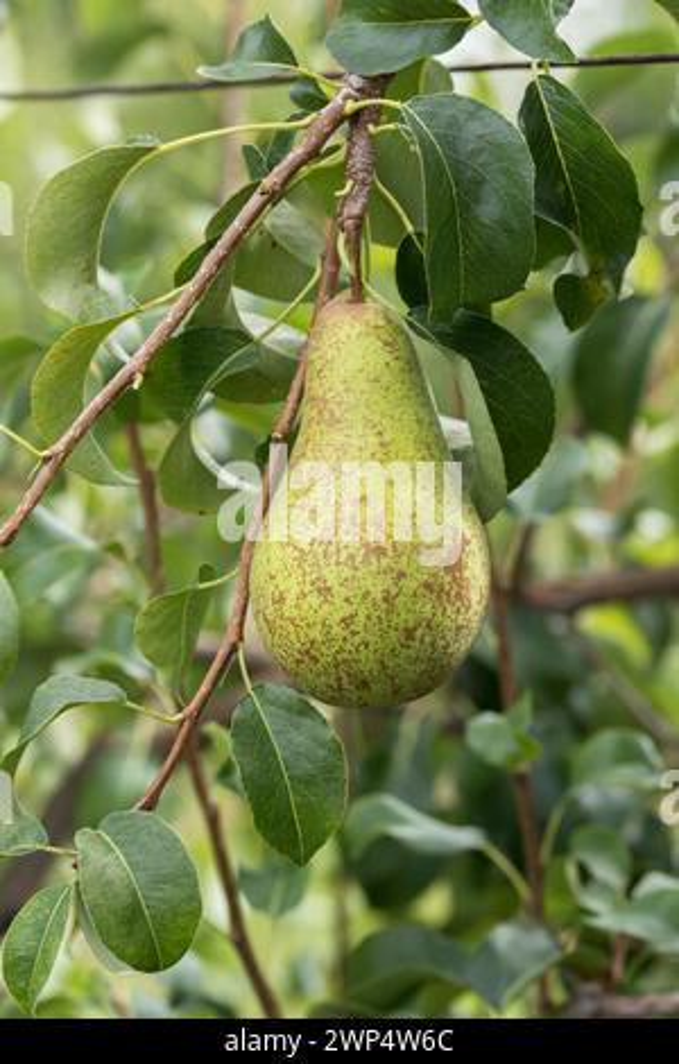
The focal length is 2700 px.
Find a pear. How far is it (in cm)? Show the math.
Position in the image: (370, 567)
Endpoints: (361, 304), (370, 702)
Apparent span = √((370 − 361)² + (702 − 304)²) = 398 px
Real span ≈ 11.0 cm
Depth = focal length × real span ÷ apparent span = 2700 × 11.0 ÷ 398 = 74.6 cm
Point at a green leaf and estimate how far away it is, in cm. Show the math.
Position in the image: (582, 179)
Endpoints: (537, 78), (619, 290)
Apparent span = √((619 − 537)² + (290 − 78)²) = 227 px
Real span ≈ 6.6 cm
Depth = focal length × real span ÷ apparent span = 2700 × 6.6 ÷ 227 = 78.5 cm
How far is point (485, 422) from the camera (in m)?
0.766
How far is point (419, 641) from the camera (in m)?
0.736
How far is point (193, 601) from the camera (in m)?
0.812
